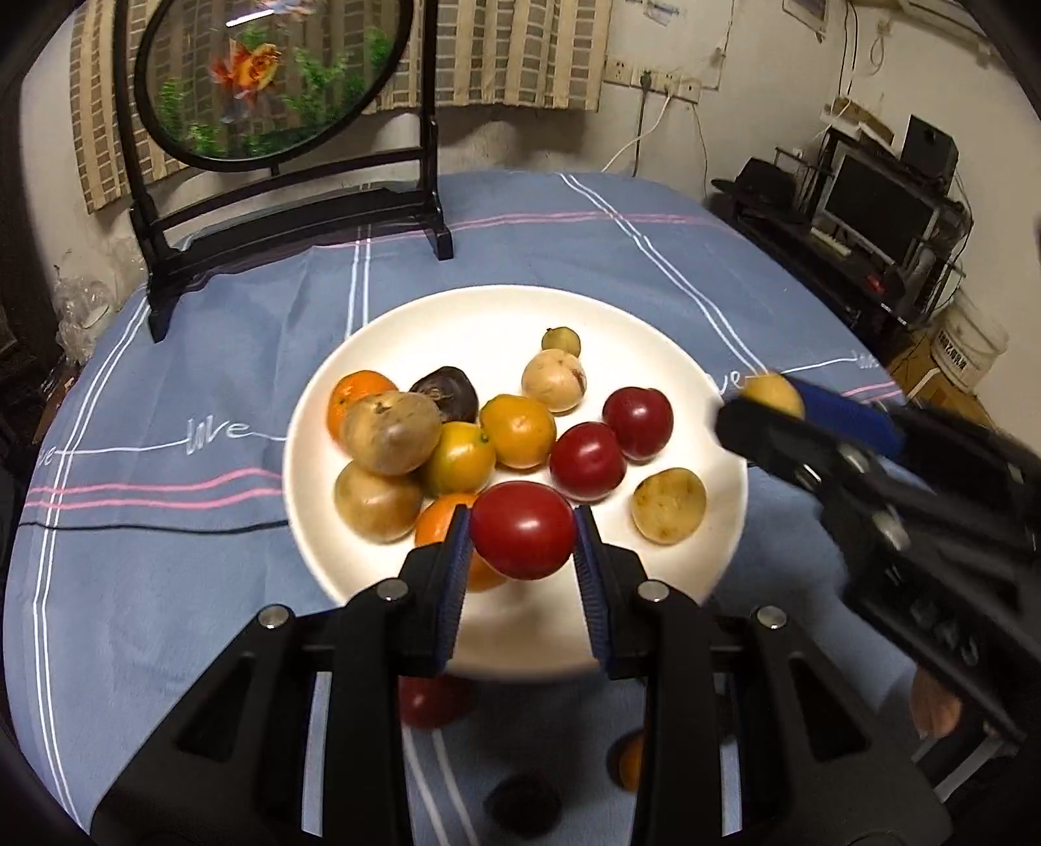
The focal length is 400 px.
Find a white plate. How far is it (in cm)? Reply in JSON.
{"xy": [522, 627], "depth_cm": 16.2}
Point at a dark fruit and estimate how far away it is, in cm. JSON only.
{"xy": [446, 386], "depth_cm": 22.4}
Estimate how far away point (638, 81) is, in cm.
81.7
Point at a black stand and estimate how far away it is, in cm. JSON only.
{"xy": [244, 245], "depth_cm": 33.9}
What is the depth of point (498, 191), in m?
0.496
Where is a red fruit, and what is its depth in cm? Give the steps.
Location: (522, 524)
Edges: (470, 530), (575, 530)
Size in pixels = 575 - 470 = 105 px
Actual size ≈ 2.9 cm
Depth = focal length × actual size / size in pixels = 400 × 2.9 / 105 = 11.0 cm
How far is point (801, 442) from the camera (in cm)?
8.5
